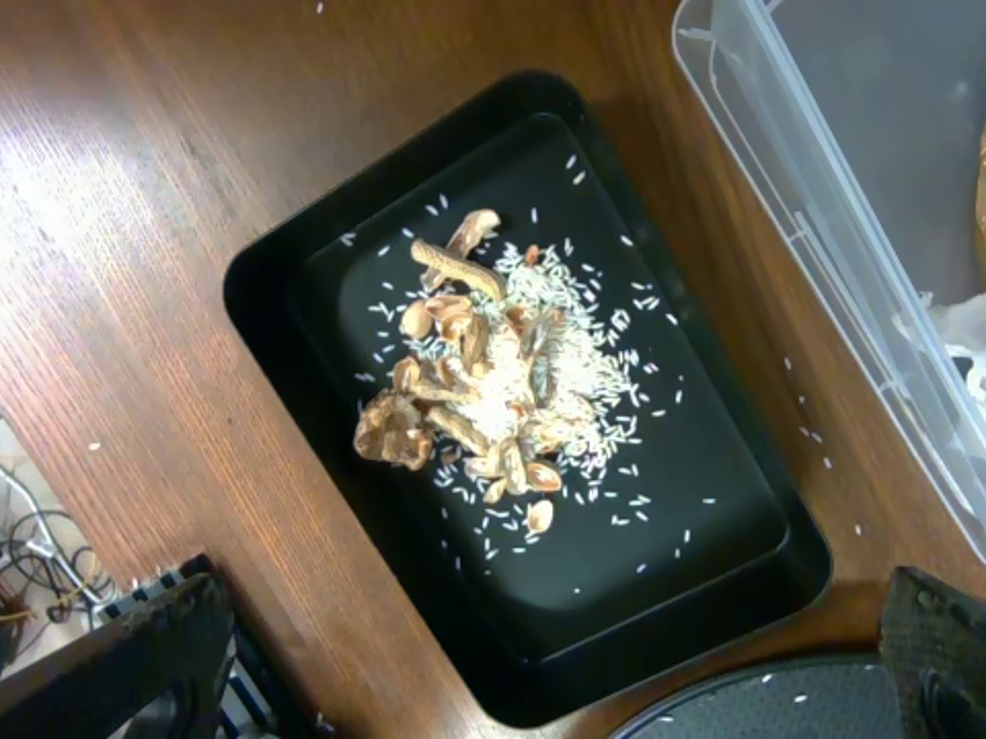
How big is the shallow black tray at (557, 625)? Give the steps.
Actual size ≈ 28.2 cm
Edges: (379, 163), (674, 663)
Apparent size = √((674 - 379)² + (663 - 163)²) = 581 px
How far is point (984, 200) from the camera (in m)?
0.289
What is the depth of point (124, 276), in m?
0.350
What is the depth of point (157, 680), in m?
0.078
